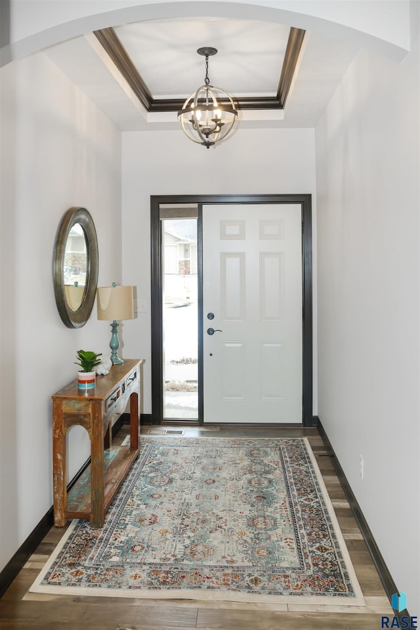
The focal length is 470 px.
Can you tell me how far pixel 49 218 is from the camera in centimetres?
275

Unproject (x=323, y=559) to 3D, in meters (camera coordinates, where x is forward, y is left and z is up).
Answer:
(2.36, -0.57, -1.22)

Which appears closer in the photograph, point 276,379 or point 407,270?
point 407,270

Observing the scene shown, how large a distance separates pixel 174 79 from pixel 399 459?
3.08 m

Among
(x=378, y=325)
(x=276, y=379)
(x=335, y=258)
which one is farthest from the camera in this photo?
(x=276, y=379)

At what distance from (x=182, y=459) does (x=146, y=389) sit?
3.39ft

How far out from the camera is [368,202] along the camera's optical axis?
8.14ft

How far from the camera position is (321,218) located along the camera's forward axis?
4062 millimetres

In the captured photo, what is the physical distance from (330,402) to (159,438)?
4.94 ft

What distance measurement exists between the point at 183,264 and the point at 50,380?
81.2 inches

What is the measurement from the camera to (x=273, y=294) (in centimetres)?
441

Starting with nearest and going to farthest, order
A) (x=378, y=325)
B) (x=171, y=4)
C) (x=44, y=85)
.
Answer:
(x=171, y=4), (x=378, y=325), (x=44, y=85)

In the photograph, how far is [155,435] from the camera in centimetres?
422

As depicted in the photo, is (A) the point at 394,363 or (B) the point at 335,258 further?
(B) the point at 335,258

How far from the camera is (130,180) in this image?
4.44 m

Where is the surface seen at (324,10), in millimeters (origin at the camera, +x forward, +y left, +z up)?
(1739, -422, 1124)

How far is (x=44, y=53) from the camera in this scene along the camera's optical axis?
2.70m

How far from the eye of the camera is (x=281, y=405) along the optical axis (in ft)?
14.6

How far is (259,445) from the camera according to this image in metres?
3.93

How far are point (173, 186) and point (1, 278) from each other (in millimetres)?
2539

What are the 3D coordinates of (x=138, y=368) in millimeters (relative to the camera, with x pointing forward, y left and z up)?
(3725, 562, -422)

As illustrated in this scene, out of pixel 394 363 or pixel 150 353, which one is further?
pixel 150 353

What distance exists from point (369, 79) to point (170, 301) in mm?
2640
